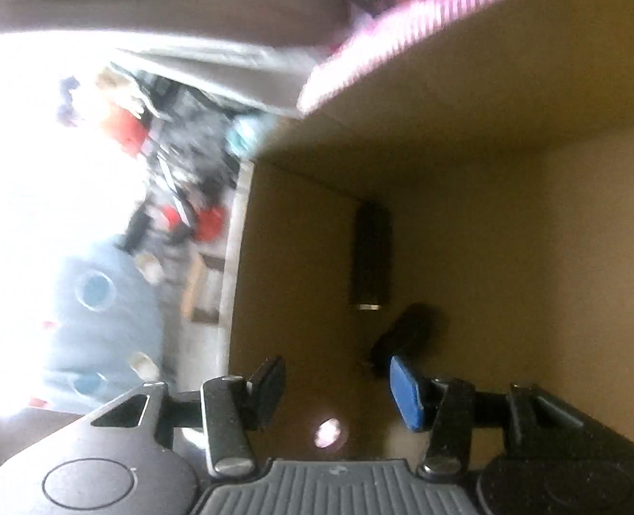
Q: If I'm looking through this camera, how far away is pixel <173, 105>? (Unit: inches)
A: 52.0 inches
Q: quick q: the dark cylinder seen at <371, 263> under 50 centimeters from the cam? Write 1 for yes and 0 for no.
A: 1
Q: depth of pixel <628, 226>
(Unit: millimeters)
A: 128 millimeters
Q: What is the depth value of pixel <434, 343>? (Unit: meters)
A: 0.206 meters
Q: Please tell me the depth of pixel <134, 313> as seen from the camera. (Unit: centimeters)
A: 184.3 centimeters
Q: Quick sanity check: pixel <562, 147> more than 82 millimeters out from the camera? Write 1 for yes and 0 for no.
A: 1
